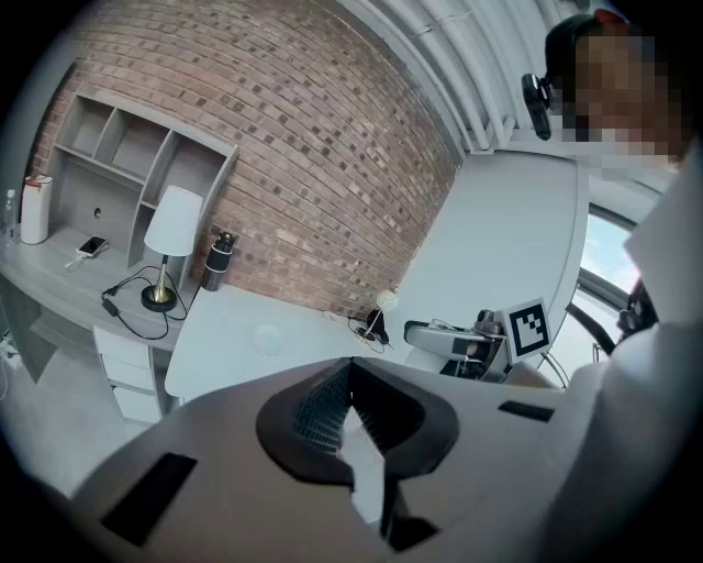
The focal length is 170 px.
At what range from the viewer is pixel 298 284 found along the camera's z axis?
3.058ft

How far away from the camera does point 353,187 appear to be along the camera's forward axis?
2.836 ft

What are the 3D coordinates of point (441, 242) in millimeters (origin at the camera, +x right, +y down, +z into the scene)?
(771, -295, 1271)

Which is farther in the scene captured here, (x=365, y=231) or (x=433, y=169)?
(x=433, y=169)

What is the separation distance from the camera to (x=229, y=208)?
1.998ft

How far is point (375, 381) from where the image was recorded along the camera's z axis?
0.082 meters

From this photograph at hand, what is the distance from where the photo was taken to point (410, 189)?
3.520 feet

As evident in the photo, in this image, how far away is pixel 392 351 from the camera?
1100 millimetres

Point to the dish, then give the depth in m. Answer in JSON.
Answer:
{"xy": [266, 340], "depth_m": 0.560}

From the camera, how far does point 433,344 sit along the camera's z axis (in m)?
0.176

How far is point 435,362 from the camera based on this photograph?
0.651 feet

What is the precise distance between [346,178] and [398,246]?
63.8 centimetres

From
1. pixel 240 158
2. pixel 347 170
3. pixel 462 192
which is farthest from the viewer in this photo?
pixel 462 192

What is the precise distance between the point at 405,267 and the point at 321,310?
0.793 meters

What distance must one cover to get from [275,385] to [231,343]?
0.533 meters

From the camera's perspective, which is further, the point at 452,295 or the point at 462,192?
the point at 462,192

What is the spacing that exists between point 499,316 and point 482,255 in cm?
117.1

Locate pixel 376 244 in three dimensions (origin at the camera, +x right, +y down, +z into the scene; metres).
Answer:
(0.187, -0.225, 1.111)
